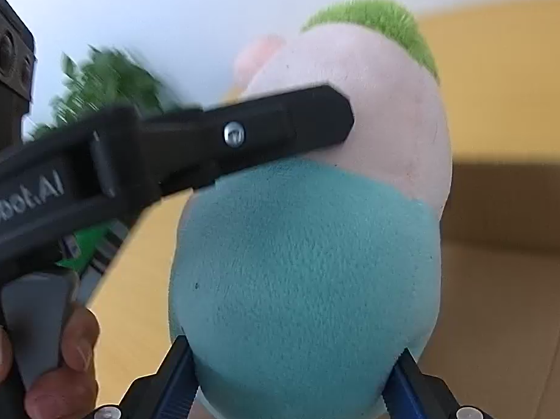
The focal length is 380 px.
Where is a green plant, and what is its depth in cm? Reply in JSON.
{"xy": [111, 77], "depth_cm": 87.4}
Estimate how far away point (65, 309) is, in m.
0.11
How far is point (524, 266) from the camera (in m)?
0.21
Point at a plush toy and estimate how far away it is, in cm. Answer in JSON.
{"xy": [305, 269], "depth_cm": 9.2}
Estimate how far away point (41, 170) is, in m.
0.06
